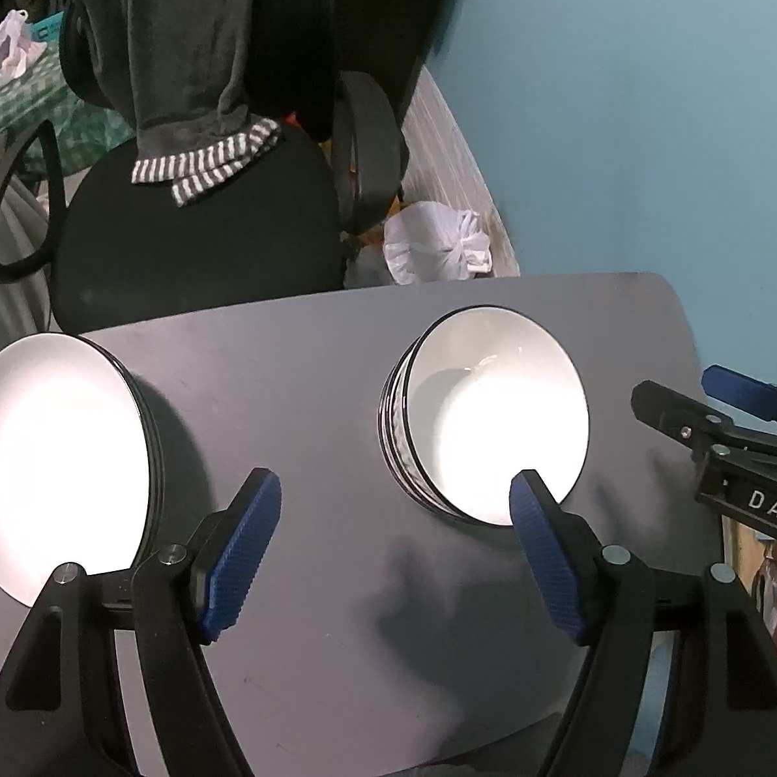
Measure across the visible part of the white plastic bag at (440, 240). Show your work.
Actual size ≈ 19.7 cm
Opposite edges: (384, 245), (488, 236)
Size in pixels = sqrt((488 - 384)^2 + (245 - 236)^2) = 104 px
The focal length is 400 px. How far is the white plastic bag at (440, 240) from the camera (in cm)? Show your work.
Depth = focal length * actual size / size in pixels = 400 * 19.7 / 104 = 75.8 cm
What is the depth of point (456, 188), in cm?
82.1
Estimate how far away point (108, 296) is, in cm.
45.2
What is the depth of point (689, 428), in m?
0.122
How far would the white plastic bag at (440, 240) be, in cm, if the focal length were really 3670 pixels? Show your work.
Depth = focal length * actual size / size in pixels = 3670 * 19.7 / 104 = 695.2 cm
